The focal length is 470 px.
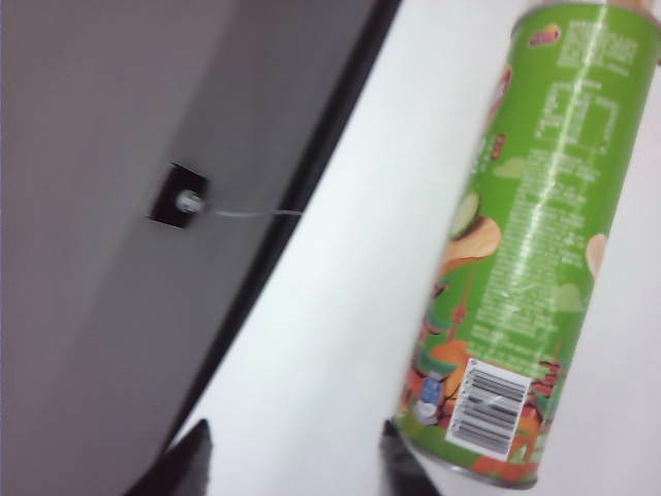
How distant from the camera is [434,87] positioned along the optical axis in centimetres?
29.0

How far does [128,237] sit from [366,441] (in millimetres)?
482

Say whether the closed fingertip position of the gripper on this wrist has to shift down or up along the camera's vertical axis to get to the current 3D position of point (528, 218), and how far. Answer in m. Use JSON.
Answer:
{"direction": "up", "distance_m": 0.051}

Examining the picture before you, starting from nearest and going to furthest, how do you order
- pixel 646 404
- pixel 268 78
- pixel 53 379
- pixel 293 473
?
pixel 646 404 < pixel 293 473 < pixel 53 379 < pixel 268 78

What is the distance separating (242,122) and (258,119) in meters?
0.042

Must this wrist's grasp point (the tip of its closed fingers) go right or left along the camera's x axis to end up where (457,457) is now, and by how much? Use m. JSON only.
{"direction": "right", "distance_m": 0.056}

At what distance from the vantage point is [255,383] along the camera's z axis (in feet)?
0.960

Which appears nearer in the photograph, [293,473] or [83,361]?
[293,473]

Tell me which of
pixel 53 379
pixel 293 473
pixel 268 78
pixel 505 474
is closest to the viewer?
pixel 505 474

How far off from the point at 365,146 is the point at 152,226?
1.498ft

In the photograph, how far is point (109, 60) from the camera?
0.487 meters

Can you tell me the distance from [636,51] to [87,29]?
462mm

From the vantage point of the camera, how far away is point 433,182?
0.280m

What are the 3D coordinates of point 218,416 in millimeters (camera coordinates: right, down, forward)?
(-76, 105, 296)

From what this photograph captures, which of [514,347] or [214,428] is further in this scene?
[214,428]

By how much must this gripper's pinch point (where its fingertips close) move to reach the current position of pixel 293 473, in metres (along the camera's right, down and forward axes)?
(-0.017, 0.093, 0.181)

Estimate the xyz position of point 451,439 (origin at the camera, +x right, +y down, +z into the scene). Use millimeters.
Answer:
(45, 76, 188)

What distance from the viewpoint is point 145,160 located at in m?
0.593

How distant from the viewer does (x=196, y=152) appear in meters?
0.672

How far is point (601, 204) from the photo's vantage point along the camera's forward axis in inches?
7.65

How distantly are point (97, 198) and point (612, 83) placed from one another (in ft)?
1.753

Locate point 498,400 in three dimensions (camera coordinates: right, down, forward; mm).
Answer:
(62, 59, 185)

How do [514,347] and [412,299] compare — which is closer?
[514,347]

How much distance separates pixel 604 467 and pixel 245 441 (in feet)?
0.646

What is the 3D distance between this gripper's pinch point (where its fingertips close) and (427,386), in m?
0.118

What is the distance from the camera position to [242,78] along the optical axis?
2.255 feet

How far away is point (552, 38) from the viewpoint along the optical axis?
207mm
